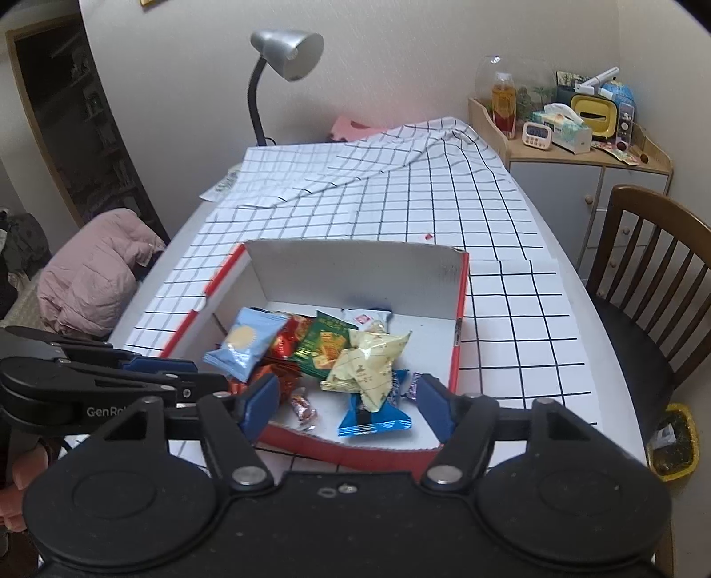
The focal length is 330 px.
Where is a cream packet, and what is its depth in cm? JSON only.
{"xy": [367, 367], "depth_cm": 29.6}
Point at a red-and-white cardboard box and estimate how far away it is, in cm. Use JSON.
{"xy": [356, 267], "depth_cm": 39.6}
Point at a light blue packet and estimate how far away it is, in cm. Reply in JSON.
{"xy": [242, 343], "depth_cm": 33.2}
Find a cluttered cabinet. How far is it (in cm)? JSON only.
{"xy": [557, 184], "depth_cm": 69.5}
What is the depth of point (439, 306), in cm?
39.8
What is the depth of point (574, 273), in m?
0.420
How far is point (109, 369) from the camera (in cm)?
12.8
